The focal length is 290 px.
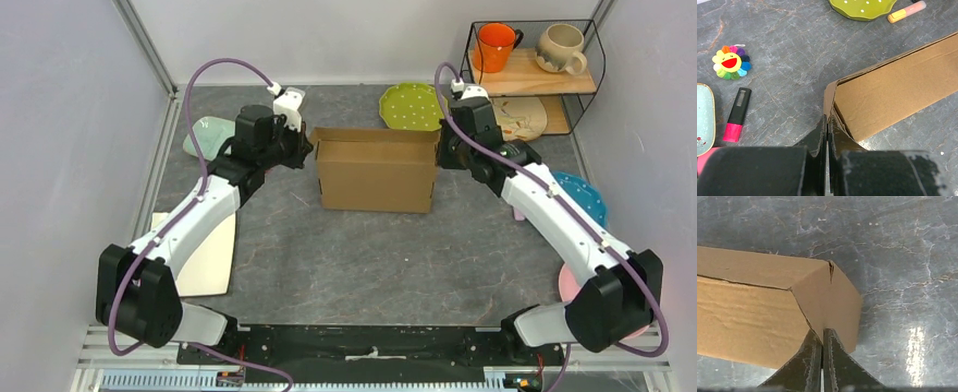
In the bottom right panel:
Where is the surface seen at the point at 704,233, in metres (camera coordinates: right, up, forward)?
(-0.159, 0.078, 0.377)

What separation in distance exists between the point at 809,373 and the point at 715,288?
0.10m

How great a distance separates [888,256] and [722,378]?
0.844 feet

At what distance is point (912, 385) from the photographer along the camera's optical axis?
13.02 inches

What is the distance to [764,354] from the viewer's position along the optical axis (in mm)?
171

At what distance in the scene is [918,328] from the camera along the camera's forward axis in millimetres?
329

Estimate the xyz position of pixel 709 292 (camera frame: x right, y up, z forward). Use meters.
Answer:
(-0.070, 0.001, 0.173)

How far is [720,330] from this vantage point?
0.577 feet

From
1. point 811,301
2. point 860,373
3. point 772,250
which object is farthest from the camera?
point 772,250

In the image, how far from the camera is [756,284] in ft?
0.51

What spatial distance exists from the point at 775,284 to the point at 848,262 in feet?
0.66

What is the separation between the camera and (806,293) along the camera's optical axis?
0.15 metres

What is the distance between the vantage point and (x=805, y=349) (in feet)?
0.36

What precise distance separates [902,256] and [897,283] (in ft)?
0.10

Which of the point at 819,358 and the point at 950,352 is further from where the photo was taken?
the point at 950,352

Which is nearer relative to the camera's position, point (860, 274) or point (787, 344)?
point (787, 344)

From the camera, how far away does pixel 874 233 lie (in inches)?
13.27

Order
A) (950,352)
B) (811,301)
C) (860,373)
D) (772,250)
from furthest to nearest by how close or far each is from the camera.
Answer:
1. (772,250)
2. (950,352)
3. (811,301)
4. (860,373)

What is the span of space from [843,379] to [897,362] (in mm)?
267

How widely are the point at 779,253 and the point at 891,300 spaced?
146mm

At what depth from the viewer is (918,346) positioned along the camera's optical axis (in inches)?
12.97

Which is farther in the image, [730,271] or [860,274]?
[860,274]

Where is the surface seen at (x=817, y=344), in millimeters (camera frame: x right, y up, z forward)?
(-4, -20, 118)
